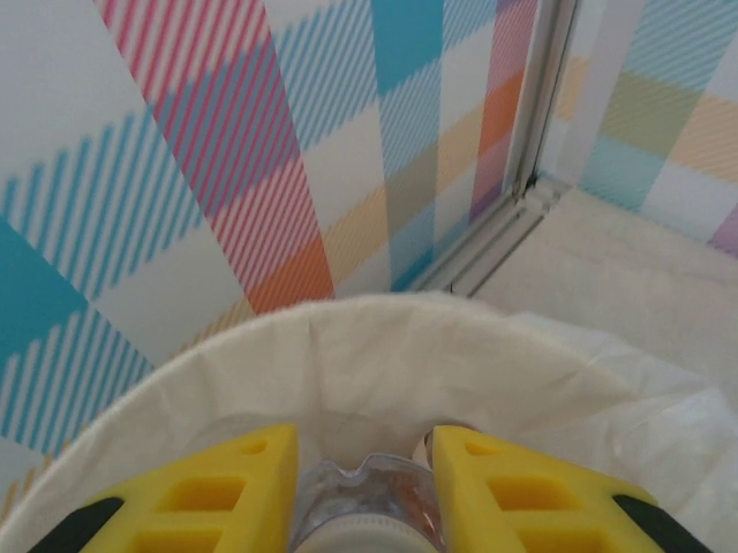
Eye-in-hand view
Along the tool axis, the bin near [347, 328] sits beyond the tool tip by 10.6 cm.
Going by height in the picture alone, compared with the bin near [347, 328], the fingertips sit lower.
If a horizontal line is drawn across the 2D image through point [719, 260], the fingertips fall below it.
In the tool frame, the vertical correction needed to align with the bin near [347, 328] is 3.8 cm down.
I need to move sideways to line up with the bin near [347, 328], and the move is 0.7 cm to the left.
